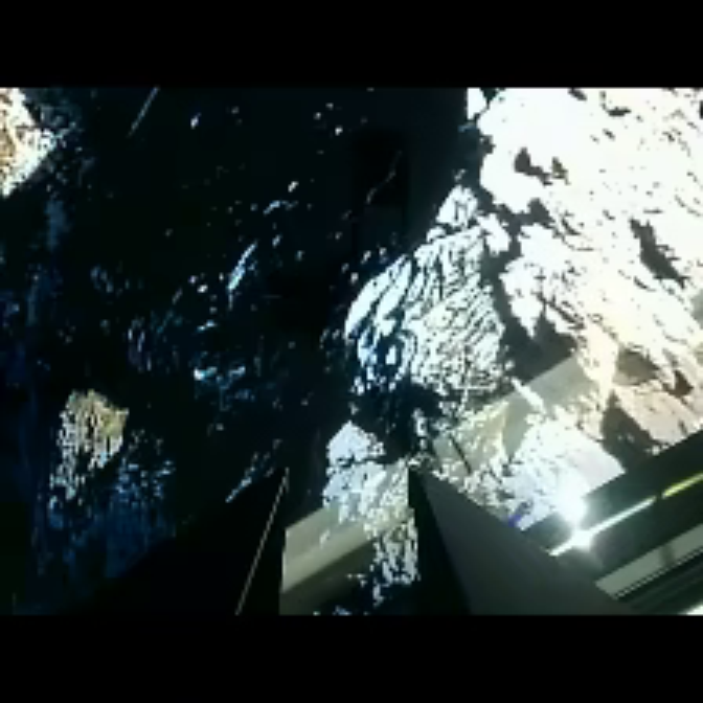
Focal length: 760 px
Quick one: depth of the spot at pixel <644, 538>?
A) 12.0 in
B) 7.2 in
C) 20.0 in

A

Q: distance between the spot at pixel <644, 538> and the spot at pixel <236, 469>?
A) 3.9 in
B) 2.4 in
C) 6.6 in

C

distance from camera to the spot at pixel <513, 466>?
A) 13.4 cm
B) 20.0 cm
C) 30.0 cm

C

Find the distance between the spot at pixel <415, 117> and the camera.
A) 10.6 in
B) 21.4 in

A

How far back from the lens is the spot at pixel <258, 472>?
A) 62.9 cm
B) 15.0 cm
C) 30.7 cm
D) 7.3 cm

C

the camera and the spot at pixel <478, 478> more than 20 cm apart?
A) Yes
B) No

A

